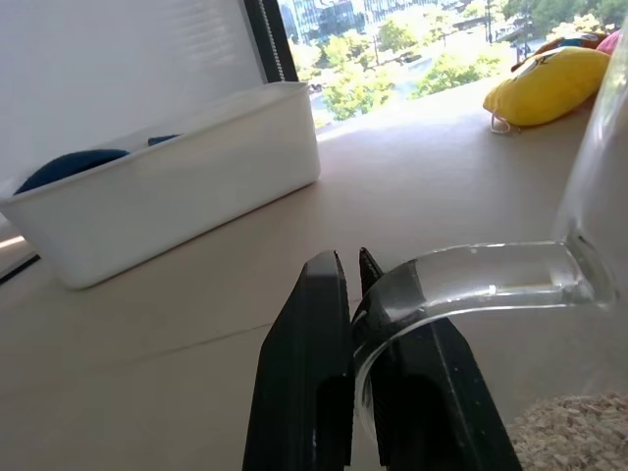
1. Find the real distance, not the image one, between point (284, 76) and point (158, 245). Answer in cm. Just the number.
47.6
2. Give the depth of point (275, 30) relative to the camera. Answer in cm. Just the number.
65.3
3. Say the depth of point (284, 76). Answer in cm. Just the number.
66.8
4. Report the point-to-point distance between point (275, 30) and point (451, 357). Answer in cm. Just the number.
70.0
